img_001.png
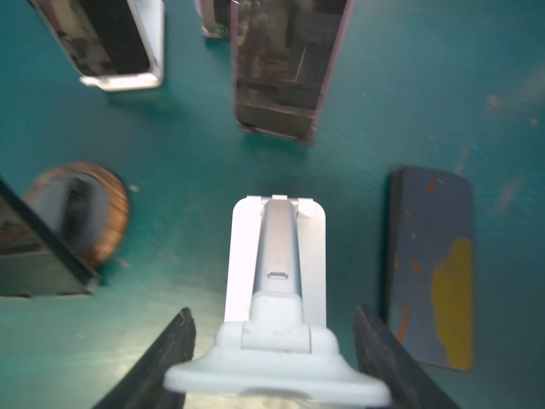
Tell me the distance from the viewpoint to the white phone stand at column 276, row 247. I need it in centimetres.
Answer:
Looks like 12.0 centimeters.
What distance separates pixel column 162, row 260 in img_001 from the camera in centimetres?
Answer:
Close to 19.9 centimeters.
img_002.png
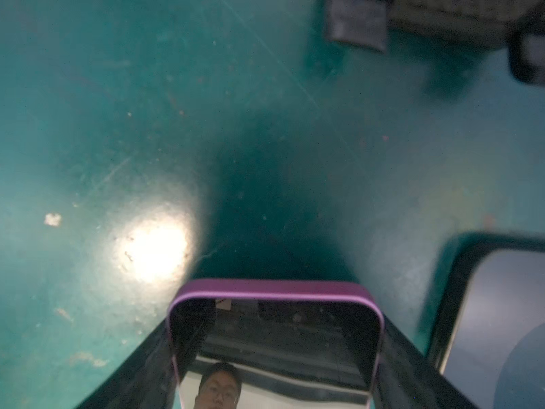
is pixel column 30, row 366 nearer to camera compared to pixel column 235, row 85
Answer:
no
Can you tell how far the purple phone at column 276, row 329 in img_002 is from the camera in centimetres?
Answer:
8.4 centimeters or so.
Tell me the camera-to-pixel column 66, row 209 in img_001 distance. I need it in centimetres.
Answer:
Close to 18.5 centimeters.
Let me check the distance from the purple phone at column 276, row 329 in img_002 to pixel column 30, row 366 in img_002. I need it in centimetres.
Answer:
Around 11.0 centimeters.
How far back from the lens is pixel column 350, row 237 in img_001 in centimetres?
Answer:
The camera is 20.8 centimeters from pixel column 350, row 237 in img_001.
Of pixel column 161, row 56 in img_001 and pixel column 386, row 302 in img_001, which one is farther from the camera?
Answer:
Pixel column 161, row 56 in img_001.
